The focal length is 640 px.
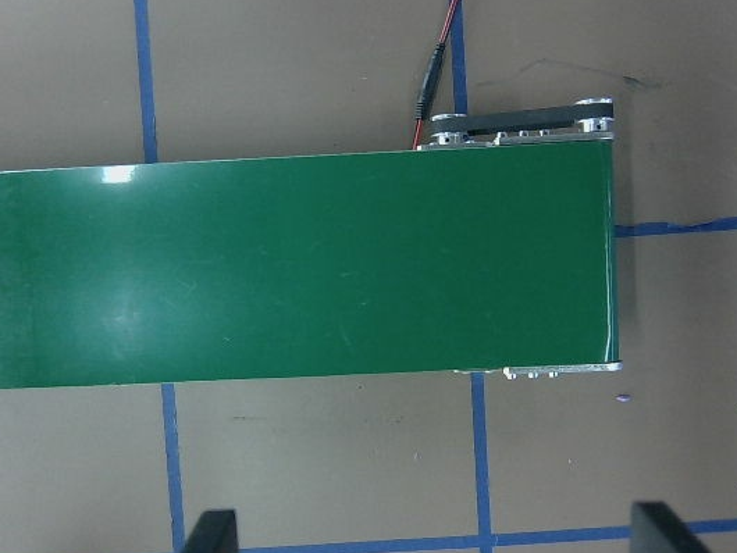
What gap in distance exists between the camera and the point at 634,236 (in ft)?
1.622

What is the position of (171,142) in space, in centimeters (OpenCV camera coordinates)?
(-15.3, -10.4, 50.3)

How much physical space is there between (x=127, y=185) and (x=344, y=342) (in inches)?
7.14

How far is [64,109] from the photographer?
0.505m

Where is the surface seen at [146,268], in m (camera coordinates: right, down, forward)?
(-0.151, -0.005, 0.442)

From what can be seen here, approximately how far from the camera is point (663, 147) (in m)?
0.490

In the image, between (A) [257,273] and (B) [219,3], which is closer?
(A) [257,273]

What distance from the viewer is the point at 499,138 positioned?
42.9 centimetres

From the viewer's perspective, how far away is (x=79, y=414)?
0.516 metres

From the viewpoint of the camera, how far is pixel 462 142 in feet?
1.479

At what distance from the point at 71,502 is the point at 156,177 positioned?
27.8 cm

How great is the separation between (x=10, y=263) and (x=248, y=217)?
166 millimetres

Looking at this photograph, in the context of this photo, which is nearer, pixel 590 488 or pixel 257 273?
pixel 257 273

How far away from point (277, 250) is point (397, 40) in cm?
19.2

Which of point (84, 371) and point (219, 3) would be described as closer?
point (84, 371)

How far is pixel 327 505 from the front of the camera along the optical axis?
513 millimetres

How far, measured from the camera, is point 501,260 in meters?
0.434

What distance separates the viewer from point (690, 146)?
1.607 feet

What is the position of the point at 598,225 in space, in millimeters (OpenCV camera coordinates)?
(155, -34, 430)

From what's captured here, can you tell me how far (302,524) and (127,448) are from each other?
15.2 centimetres

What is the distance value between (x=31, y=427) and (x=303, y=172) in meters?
0.307
